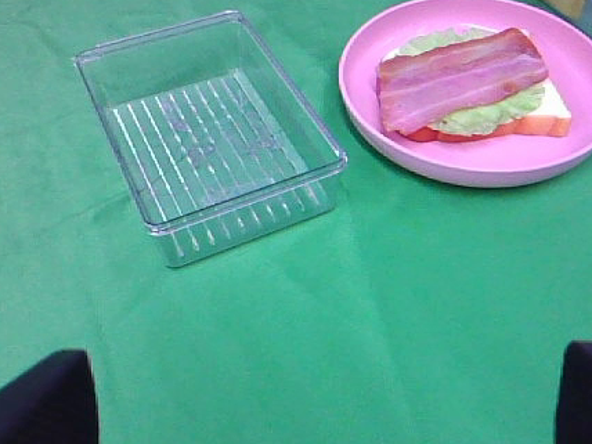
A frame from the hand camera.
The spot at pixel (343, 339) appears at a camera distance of forty-one centimetres.
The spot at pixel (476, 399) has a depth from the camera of thirty-eight centimetres.
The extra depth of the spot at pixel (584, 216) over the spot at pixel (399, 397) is eight centimetres.
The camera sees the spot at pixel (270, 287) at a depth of forty-three centimetres.
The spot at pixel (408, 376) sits thirty-nine centimetres from the camera.
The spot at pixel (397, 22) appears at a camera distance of fifty-seven centimetres.
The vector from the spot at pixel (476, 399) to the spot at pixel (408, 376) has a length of four centimetres.
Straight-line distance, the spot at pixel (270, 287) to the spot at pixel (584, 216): twenty-two centimetres.
